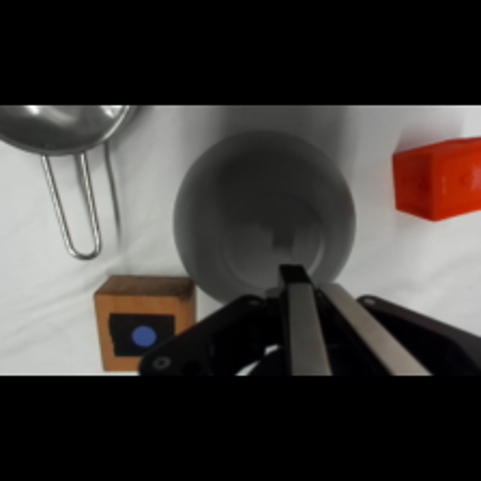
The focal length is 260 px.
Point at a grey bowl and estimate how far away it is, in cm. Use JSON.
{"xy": [258, 202], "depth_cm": 20.1}
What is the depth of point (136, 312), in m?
0.248
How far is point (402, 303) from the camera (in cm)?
30.3
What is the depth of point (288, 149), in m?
0.211
